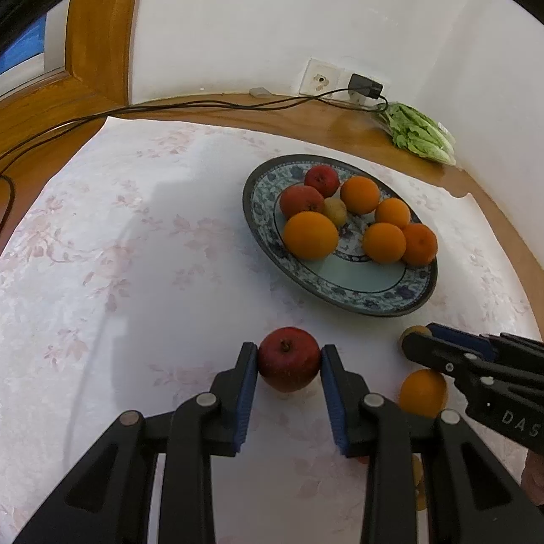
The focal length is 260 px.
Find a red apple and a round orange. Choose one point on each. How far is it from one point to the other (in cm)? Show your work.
Red apple: pixel (289, 355), depth ≈ 10.8 cm
Round orange: pixel (384, 245), depth ≈ 18.1 cm
Gap in the image plane ≈ 9.3 cm
Depth gap = 18.1 − 10.8 = 7.3 cm
Distance = √(gap in the image plane² + depth gap²) = √(9.3² + 7.3²) = 11.8 cm
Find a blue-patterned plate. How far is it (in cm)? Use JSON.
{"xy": [347, 279], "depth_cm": 18.0}
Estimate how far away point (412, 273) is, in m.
0.200
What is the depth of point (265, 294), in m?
0.160
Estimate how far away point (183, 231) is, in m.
0.169
